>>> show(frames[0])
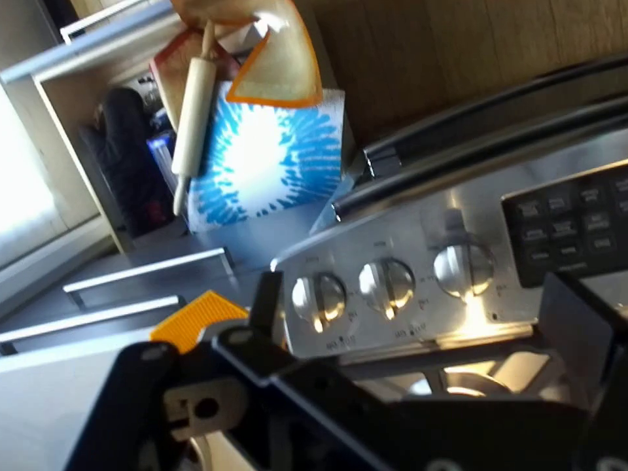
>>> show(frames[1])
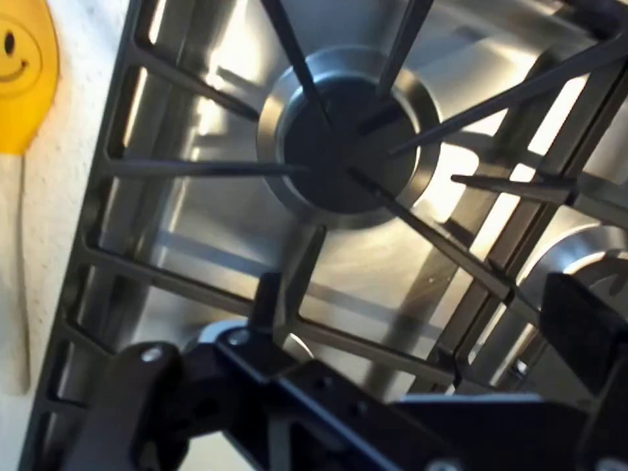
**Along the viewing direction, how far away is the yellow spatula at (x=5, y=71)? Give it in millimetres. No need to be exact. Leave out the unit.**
309

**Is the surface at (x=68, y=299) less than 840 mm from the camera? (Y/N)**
Y

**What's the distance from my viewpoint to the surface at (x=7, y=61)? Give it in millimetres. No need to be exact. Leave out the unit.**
307

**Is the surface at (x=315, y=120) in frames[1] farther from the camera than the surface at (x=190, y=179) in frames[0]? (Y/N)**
N

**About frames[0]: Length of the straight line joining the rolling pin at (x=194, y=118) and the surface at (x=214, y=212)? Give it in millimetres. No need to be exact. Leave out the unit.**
227

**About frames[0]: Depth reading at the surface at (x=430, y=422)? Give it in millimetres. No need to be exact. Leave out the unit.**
87

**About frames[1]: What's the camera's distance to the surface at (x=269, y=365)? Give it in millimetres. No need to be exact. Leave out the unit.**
103

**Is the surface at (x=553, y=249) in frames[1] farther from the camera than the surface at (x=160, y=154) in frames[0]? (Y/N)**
N

